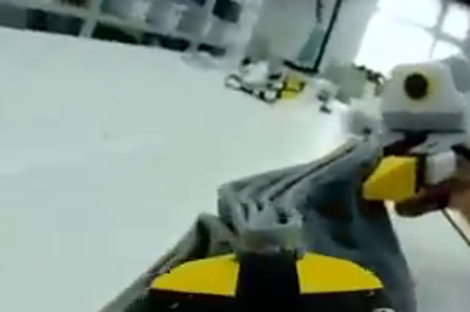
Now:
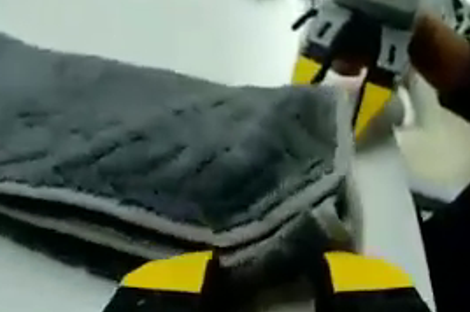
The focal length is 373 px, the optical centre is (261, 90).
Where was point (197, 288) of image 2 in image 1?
on the gripper
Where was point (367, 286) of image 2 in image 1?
on the gripper
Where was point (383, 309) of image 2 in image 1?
on the gripper
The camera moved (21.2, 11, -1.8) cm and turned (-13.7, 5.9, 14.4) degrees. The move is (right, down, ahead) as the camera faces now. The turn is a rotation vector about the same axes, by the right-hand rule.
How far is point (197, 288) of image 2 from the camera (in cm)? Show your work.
Match in image 1: it moves with the camera, so can't triangulate
Estimated depth ≈ 8.7 cm
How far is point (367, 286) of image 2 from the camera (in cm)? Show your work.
Match in image 1: it moves with the camera, so can't triangulate
Estimated depth ≈ 8.2 cm
